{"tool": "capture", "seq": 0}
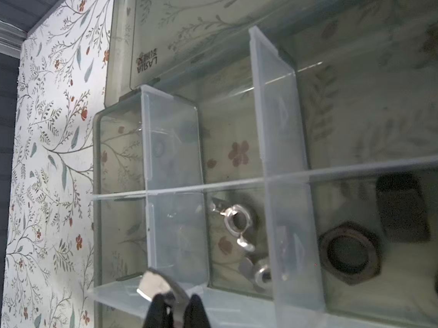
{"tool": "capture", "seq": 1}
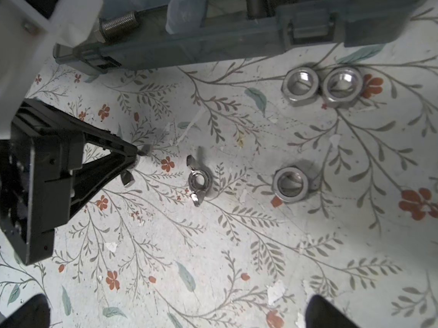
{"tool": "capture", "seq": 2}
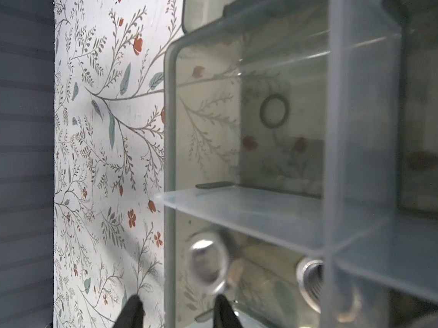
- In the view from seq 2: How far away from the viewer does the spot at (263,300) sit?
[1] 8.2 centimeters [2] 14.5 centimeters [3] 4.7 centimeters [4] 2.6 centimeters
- 2
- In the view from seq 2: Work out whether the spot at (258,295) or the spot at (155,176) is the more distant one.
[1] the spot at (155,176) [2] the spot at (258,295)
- 1
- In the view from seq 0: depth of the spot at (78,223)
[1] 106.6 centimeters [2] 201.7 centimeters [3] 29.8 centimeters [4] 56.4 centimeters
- 3
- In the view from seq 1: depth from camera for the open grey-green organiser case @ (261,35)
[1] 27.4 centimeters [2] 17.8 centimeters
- 2
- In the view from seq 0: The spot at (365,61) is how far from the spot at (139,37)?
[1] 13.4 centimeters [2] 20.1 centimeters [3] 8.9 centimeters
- 2
